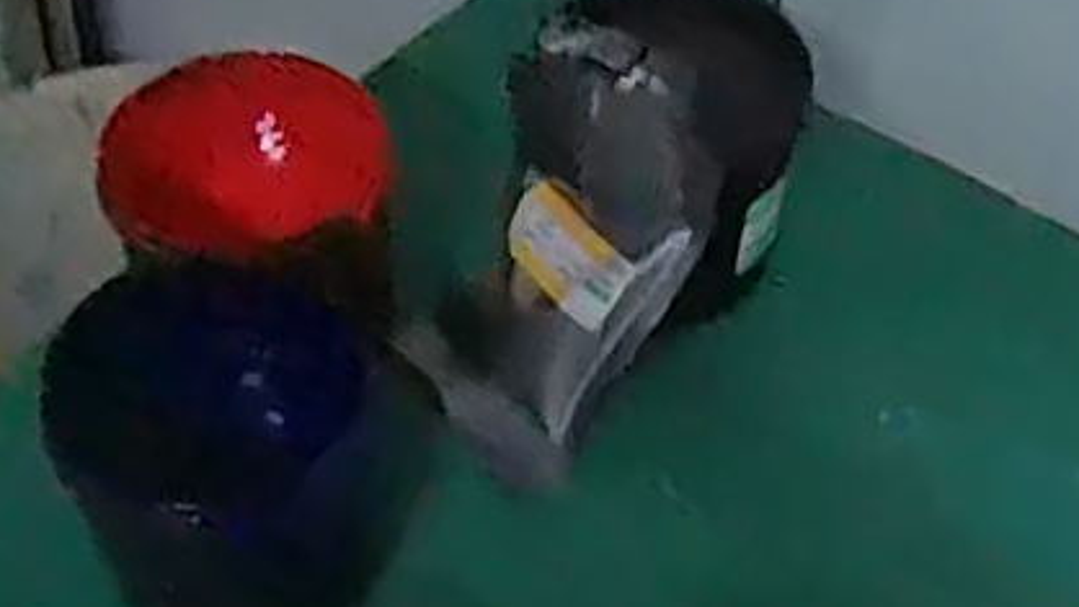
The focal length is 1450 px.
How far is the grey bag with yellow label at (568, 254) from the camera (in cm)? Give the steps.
Opposite edges: (668, 56), (490, 471)
Real size: about 19.7 cm
Size in pixels = sqrt((668 - 490)^2 + (471 - 56)^2) = 452 px
Distance = focal length * real size / size in pixels = 1450 * 19.7 / 452 = 63.2 cm
